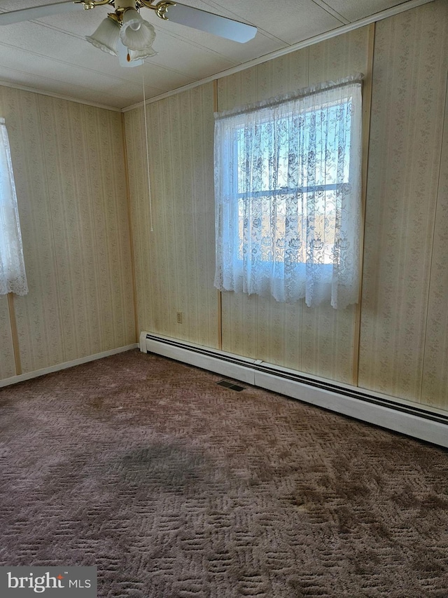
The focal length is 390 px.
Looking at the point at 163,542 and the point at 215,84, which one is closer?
the point at 163,542

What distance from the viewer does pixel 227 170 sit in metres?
3.13

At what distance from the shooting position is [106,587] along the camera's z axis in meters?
1.47

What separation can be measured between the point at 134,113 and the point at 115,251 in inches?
55.9

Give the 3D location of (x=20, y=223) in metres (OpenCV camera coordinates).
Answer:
(-1.80, -0.66, 3.42)

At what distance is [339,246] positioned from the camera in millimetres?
2564

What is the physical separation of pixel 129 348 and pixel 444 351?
125 inches

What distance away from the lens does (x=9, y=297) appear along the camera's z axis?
3416 mm

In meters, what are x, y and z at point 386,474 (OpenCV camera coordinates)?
(0.88, 0.95, 2.09)

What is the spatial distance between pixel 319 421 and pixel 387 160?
1.77 meters

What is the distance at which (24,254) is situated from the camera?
3486 millimetres

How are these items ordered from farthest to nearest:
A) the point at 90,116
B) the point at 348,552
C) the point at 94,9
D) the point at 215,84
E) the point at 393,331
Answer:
the point at 90,116, the point at 215,84, the point at 393,331, the point at 94,9, the point at 348,552

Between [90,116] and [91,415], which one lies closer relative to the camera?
[91,415]

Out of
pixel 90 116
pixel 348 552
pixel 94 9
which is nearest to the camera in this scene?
pixel 348 552

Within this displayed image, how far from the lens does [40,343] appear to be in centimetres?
366

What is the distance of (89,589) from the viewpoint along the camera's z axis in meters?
1.45

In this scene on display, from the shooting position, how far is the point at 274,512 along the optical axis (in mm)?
1842

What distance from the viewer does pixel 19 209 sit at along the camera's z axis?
11.2 ft

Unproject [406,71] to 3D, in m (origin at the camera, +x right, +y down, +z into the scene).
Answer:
(1.08, -1.34, 2.28)

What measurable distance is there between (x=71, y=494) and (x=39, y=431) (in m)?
0.81

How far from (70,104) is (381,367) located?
3555mm

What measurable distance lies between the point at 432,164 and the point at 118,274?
3131 millimetres
